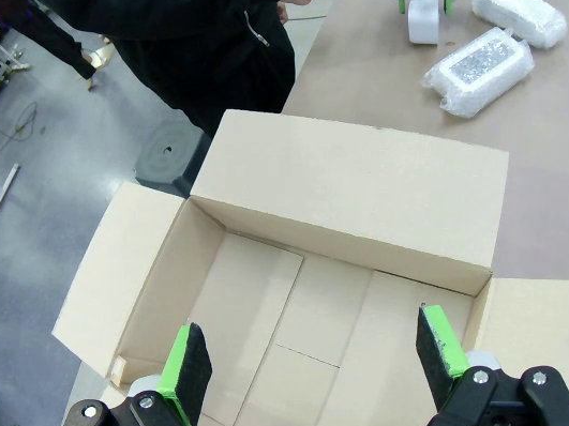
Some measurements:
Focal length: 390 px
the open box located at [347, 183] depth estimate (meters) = 0.39
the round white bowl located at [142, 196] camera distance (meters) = can't see any round white bowl
